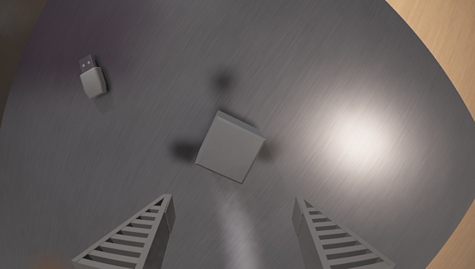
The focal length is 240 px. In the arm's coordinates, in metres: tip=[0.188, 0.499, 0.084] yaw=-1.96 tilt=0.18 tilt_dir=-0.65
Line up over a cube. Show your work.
Cube: pixel (230, 148)
Spot straight below the gripper: (230, 174)
Error right in the picture ≈ -0.002 m
Error up in the picture ≈ 0.031 m
Picture right, in the arm's axes = (cos(yaw), sin(yaw)) = (cos(-1.96), sin(-1.96)) = (-0.379, -0.925)
Picture up, in the arm's axes = (-sin(yaw), cos(yaw)) = (0.925, -0.379)
Move = error right * picture right + error up * picture up = -0.002 * (-0.379, -0.925) + 0.031 * (0.925, -0.379) = (0.029, -0.010) m
Target = tip + move = (0.188, 0.499) + (0.029, -0.010) = (0.217, 0.489) m
Distance to move = sqrt(0.029^2 + (-0.010)^2) = 0.031 m
Lined up before moving (within 0.02 m)? 0.031 >= 0.02, so no
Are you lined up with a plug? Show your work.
Plug: pixel (92, 77)
Spot straight below the gripper: (230, 174)
Error right in the picture ≈ -0.105 m
Error up in the picture ≈ 0.077 m
Picture right, in the arm's axes = (cos(yaw), sin(yaw)) = (cos(-1.96), sin(-1.96)) = (-0.379, -0.925)
Picture up, in the arm's axes = (-sin(yaw), cos(yaw)) = (0.925, -0.379)
Move = error right * picture right + error up * picture up = -0.105 * (-0.379, -0.925) + 0.077 * (0.925, -0.379) = (0.111, 0.068) m
Target = tip + move = (0.188, 0.499) + (0.111, 0.068) = (0.299, 0.567) m
Distance to move = sqrt(0.111^2 + 0.068^2) = 0.130 m
Lined up (within 0.02 m)? 0.130 >= 0.02, so no
